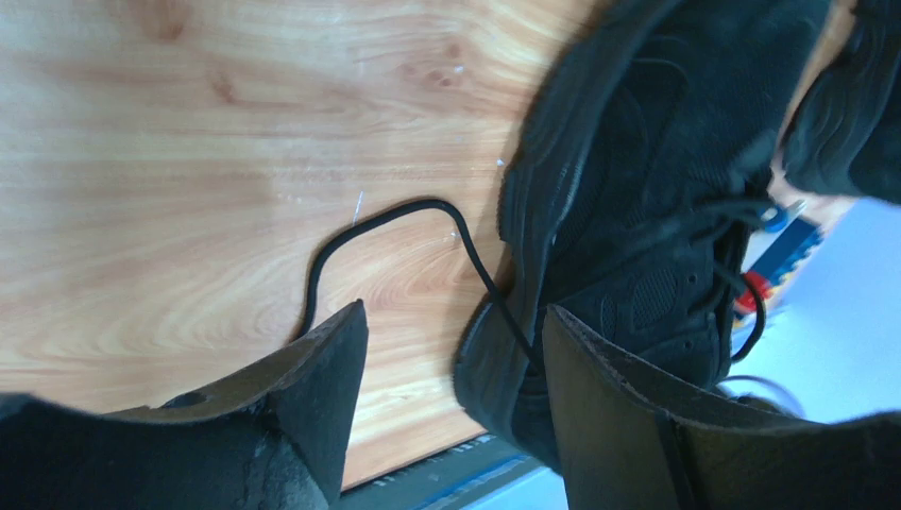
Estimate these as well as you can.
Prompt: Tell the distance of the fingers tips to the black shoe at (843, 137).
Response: About 34.5 cm from the black shoe at (843, 137).

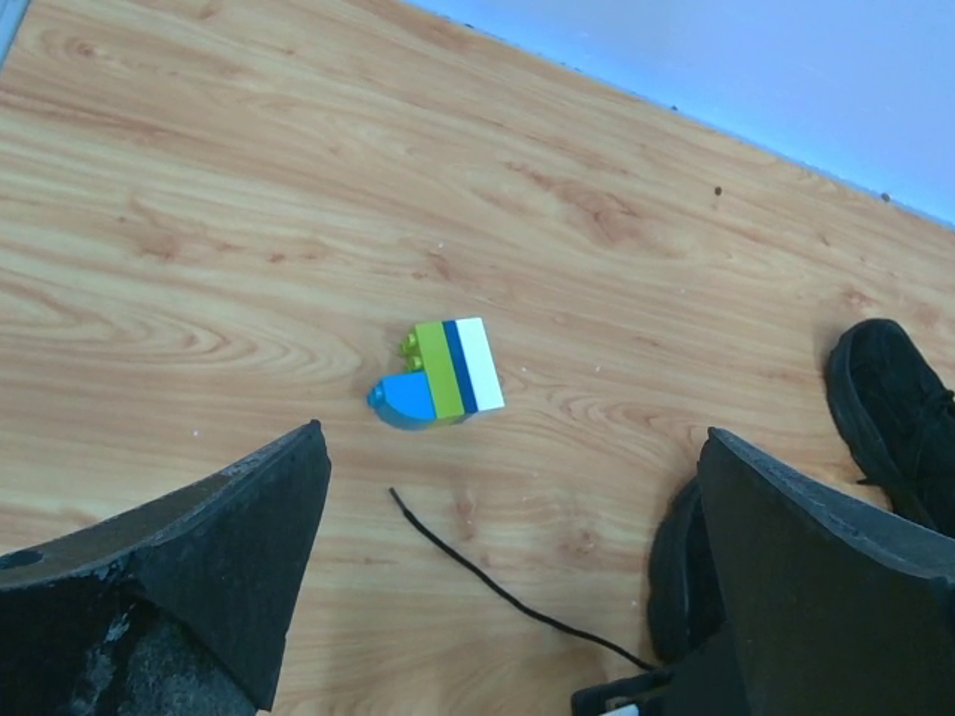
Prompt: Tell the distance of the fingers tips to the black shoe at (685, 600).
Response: About 33.7 cm from the black shoe at (685, 600).

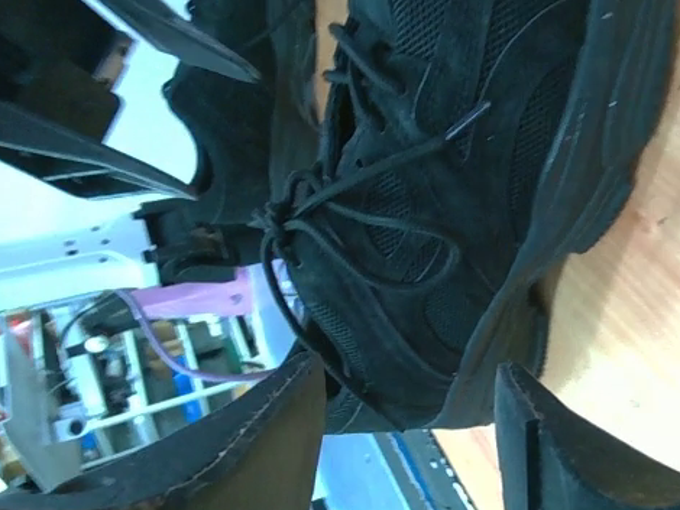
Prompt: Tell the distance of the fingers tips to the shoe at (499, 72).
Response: About 8.7 cm from the shoe at (499, 72).

